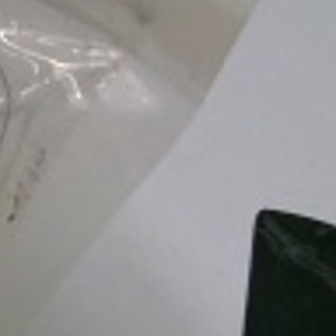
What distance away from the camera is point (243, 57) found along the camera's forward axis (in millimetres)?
397

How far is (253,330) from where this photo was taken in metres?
0.104

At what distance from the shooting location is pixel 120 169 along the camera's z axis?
1.089ft

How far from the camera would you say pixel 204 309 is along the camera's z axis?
29.8cm

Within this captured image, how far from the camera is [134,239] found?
12.37 inches

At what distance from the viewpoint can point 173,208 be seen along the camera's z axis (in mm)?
329

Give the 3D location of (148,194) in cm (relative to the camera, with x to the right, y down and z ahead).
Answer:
(-0.9, 1.1, 33.1)

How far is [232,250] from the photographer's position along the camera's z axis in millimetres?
319

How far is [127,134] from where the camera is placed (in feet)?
1.122

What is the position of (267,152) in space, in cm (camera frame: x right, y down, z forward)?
(4.2, -0.6, 35.8)

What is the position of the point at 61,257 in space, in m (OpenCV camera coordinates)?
(-0.042, 0.035, 0.300)

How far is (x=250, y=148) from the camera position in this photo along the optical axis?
1.172 ft
